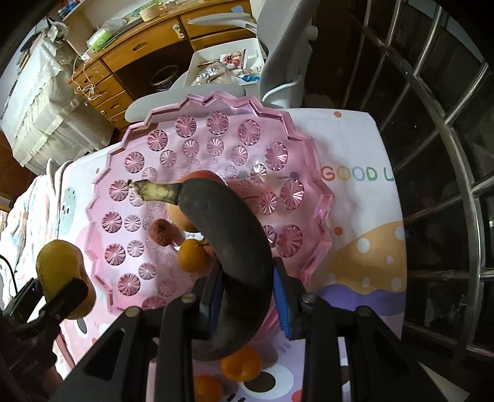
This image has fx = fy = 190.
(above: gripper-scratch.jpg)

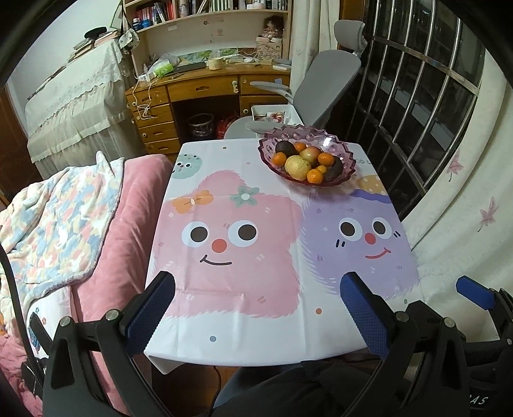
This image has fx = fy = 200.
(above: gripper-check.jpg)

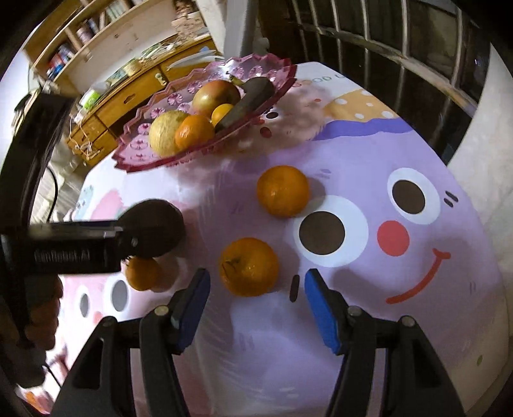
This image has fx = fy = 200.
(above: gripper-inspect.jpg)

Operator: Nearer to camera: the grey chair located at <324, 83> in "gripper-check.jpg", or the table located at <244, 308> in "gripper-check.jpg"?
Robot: The table
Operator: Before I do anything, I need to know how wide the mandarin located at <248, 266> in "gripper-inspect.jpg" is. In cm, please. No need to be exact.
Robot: 4 cm
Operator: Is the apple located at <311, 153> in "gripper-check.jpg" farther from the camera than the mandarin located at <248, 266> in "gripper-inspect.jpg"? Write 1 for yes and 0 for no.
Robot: 1
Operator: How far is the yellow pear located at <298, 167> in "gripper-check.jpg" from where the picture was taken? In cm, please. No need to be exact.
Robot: 47 cm
